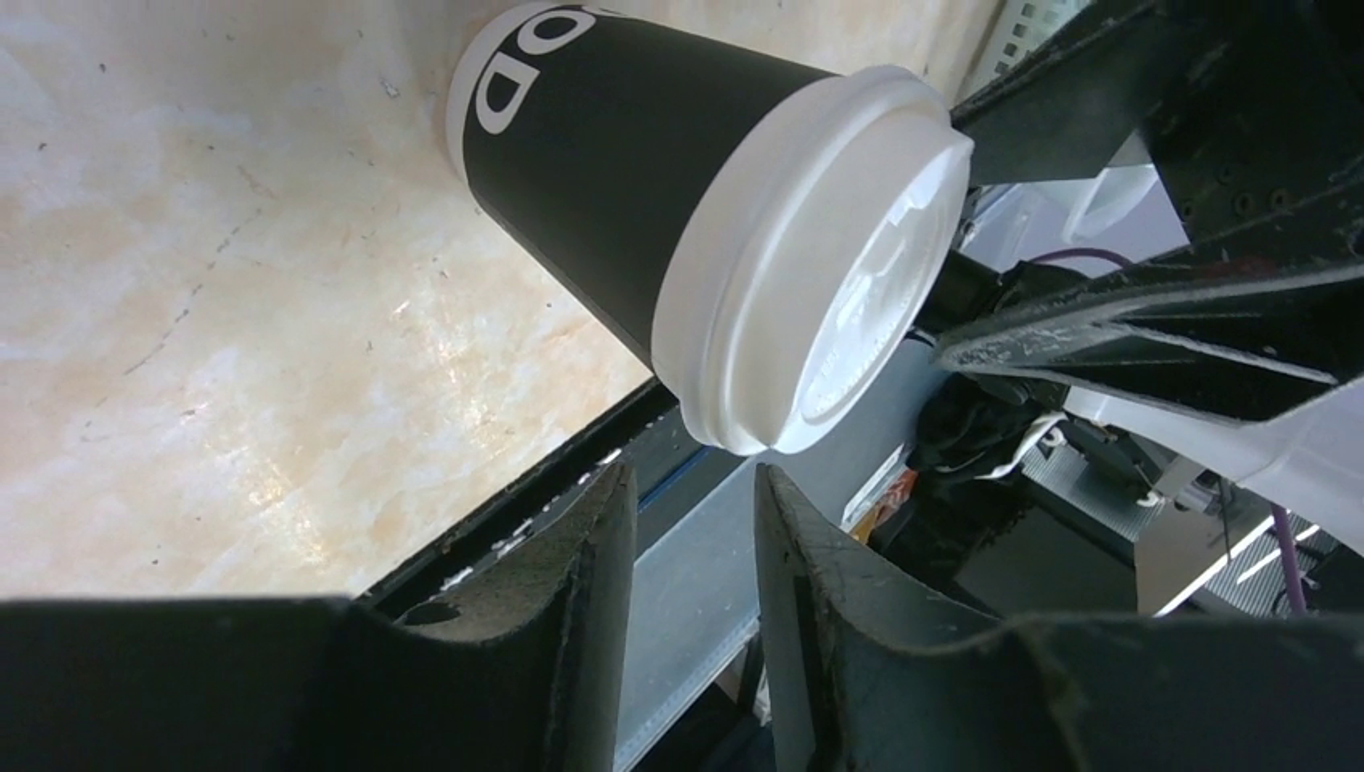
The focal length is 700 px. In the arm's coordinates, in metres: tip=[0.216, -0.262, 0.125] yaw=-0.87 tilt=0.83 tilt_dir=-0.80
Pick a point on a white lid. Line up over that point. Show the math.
White lid: at (816, 237)
Where the gripper would land: (406, 261)
Offset right in the picture ≈ 0.020 m
Offset up in the picture ≈ 0.055 m
Picture right, in the arm's axes = (cos(yaw), sin(yaw)) = (cos(-0.87), sin(-0.87)) = (0.645, -0.764)
Picture up, in the arm's axes = (-sin(yaw), cos(yaw)) = (0.764, 0.645)
Move = offset right × picture right + offset up × picture up = 0.020 × (0.645, -0.764) + 0.055 × (0.764, 0.645) = (0.055, 0.020) m
Target = tip + move = (0.216, -0.262) + (0.055, 0.020) = (0.271, -0.242) m
Distance to move = √(0.055² + 0.020²) = 0.059 m
Lined up already (within 0.02 m)? 0.059 ≥ 0.02, so no
